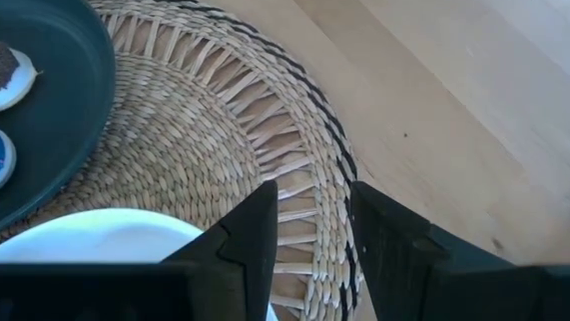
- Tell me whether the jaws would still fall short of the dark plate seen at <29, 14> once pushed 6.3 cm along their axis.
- yes
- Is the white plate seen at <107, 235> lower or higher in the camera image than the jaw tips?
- lower
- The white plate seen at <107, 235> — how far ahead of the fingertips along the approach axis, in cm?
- approx. 5.6 cm
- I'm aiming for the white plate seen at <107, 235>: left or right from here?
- left
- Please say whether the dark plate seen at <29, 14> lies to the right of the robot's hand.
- no
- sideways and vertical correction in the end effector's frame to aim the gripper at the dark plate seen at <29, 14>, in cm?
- 20.2 cm to the left, 6.0 cm up
